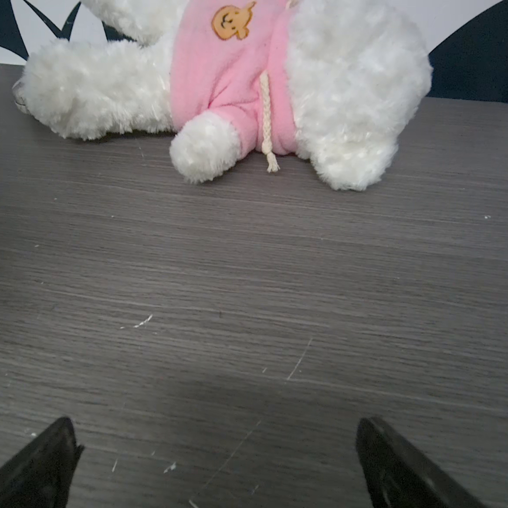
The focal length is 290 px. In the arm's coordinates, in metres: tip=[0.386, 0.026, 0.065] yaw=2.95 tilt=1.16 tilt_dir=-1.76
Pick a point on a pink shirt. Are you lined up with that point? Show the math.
Pink shirt: pixel (228, 89)
Where the gripper would land if lowered vertically: (229, 458)
Offset right in the picture: about 0.000 m
Offset up in the picture: about 0.210 m
Picture right, in the arm's axes = (cos(yaw), sin(yaw)) = (cos(2.95), sin(2.95)) = (-0.982, 0.190)
Picture up, in the arm's axes = (-sin(yaw), cos(yaw)) = (-0.190, -0.982)
Move = offset right * picture right + offset up * picture up = 0.000 * (-0.982, 0.190) + 0.210 * (-0.190, -0.982) = (-0.040, -0.206) m
Goal = tip + move = (0.386, 0.026) + (-0.040, -0.206) = (0.346, -0.180) m
Length of the move = sqrt((-0.040)^2 + (-0.206)^2) = 0.210 m
Lined up (within 0.02 m)? 0.210 >= 0.02, so no
